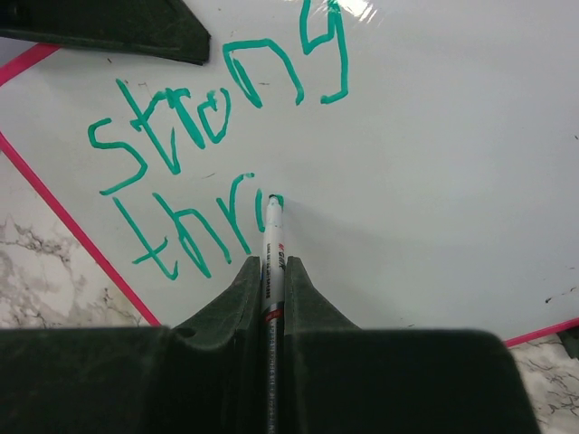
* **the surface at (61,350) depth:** 1.4 inches
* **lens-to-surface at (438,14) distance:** 6.0 inches
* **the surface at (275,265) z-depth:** 5.3 inches
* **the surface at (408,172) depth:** 7.2 inches
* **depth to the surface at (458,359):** 1.4 inches
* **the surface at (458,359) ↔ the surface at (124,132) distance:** 7.1 inches
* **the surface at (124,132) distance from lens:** 6.9 inches
